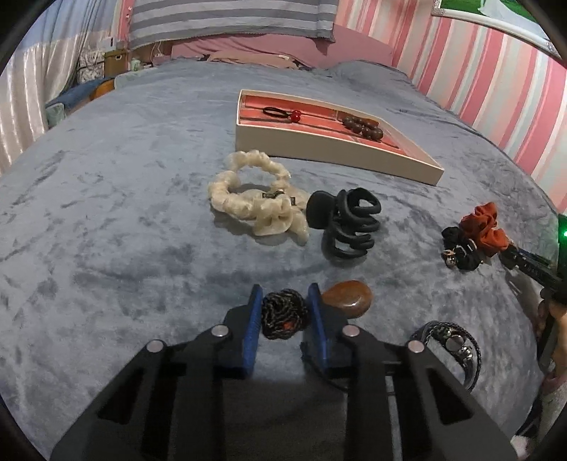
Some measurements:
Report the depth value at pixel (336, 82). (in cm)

114.5

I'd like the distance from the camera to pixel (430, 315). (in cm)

13.3

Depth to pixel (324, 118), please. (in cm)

41.3

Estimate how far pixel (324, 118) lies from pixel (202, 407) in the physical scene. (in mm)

483

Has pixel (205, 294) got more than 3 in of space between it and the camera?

yes

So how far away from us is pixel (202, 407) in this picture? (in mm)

42

